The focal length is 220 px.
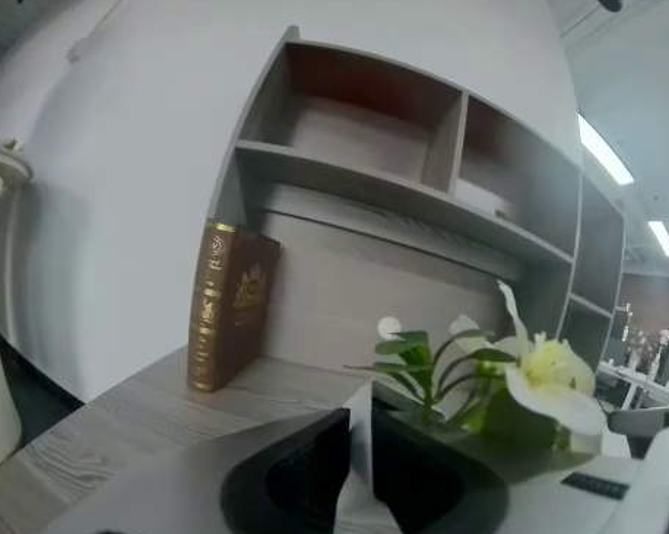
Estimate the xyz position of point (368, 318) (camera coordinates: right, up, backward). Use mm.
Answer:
(66, -100, -414)

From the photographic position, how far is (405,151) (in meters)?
0.420

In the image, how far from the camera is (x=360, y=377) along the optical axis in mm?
398

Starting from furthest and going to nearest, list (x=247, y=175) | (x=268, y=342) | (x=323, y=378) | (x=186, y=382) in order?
(x=268, y=342) → (x=323, y=378) → (x=247, y=175) → (x=186, y=382)

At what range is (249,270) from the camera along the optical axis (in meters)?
0.304

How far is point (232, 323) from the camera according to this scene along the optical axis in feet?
0.941

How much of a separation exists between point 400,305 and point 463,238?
0.187 metres

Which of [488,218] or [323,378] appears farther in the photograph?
[323,378]

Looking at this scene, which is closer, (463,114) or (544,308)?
(463,114)

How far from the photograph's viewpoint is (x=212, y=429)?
0.190 meters

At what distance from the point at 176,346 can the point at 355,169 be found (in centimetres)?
49.0

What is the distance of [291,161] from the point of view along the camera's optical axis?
0.983 feet

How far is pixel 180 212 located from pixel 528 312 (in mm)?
772

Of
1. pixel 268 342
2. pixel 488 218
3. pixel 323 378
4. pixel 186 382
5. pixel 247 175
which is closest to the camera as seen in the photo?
pixel 186 382

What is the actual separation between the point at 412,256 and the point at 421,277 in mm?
47

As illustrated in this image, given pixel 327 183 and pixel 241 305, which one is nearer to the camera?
pixel 241 305

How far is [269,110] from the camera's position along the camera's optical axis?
340mm

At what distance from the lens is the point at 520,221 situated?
0.427 metres

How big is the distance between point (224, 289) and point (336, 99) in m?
0.427

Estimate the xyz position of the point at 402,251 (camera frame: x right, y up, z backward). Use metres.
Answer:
(0.130, 0.032, -0.415)

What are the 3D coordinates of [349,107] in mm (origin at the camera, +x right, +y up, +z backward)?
(25, 333, -419)

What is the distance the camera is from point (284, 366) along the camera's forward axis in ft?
1.243

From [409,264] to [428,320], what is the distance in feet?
0.402
